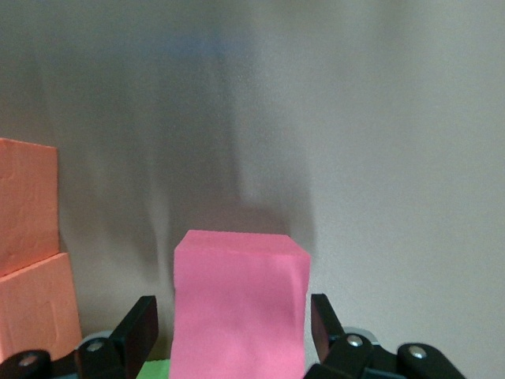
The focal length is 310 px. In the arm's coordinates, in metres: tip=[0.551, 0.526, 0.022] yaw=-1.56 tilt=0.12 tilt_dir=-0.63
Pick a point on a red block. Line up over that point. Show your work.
Red block: pixel (239, 304)
Going straight down, the gripper lands at: (234, 301)
Error right in the picture ≈ 0.002 m
Error up in the picture ≈ 0.013 m
Picture right, in the arm's axes = (cos(yaw), sin(yaw)) = (cos(-1.56), sin(-1.56)) = (0.011, -1.000)
Picture up, in the arm's axes = (-sin(yaw), cos(yaw)) = (1.000, 0.011)
Move = error right × picture right + error up × picture up = 0.002 × (0.011, -1.000) + 0.013 × (1.000, 0.011) = (0.013, -0.002) m
New position = tip + move = (0.551, 0.526) + (0.013, -0.002) = (0.564, 0.524) m
Distance to move = √(0.013² + (-0.002)²) = 0.013 m
Lined up before moving (within 0.02 m)? 0.013 < 0.02, so yes
